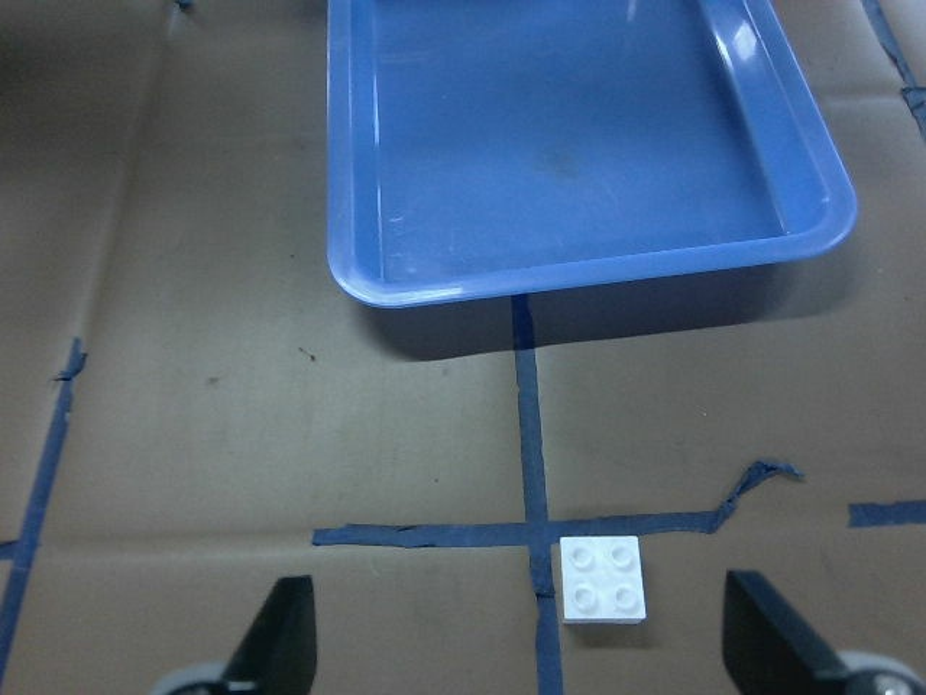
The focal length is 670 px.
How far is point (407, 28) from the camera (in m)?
0.46
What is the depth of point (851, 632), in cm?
27.0
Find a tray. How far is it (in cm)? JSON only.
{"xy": [525, 145], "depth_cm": 39.9}
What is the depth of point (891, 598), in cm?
27.4
